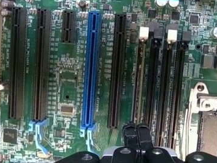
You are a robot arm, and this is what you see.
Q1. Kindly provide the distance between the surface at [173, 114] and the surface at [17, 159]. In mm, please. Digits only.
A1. 138

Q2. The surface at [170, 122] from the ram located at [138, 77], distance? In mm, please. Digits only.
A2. 45

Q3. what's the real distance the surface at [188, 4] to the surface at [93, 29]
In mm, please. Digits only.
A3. 77

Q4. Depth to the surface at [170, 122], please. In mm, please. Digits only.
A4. 191

